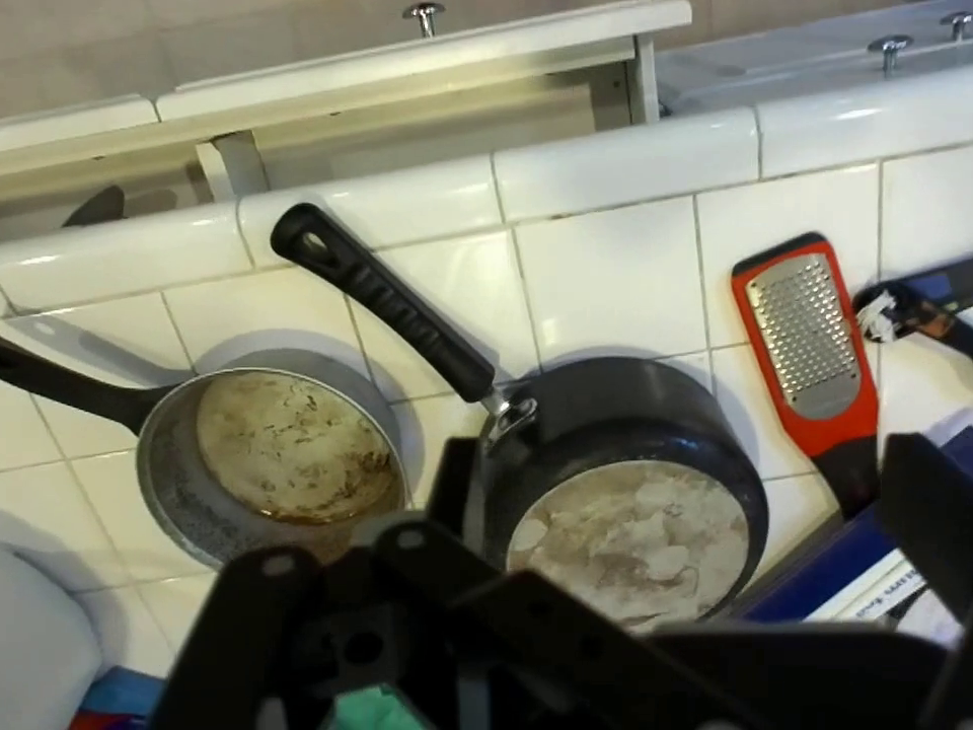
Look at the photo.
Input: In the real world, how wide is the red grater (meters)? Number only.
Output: 0.064
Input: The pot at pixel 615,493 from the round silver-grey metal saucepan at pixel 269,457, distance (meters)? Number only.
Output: 0.252
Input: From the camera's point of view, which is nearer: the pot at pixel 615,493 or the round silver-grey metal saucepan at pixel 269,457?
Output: pot
